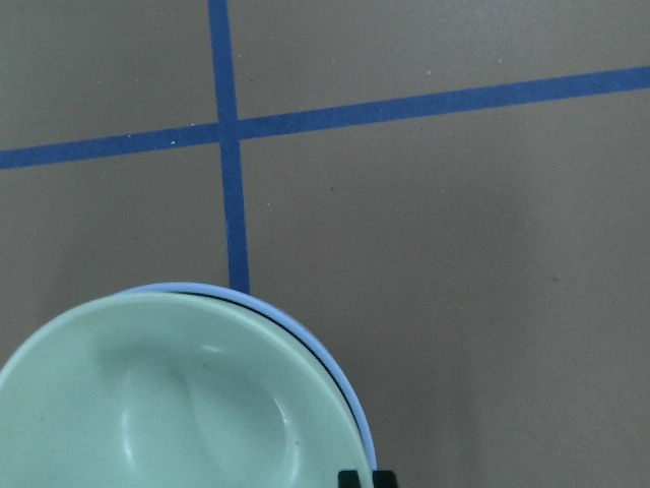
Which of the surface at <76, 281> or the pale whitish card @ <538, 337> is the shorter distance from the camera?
No pale whitish card in view, so I can't say.

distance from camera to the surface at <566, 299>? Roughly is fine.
205 millimetres.

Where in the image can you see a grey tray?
I can't find the grey tray in this picture.

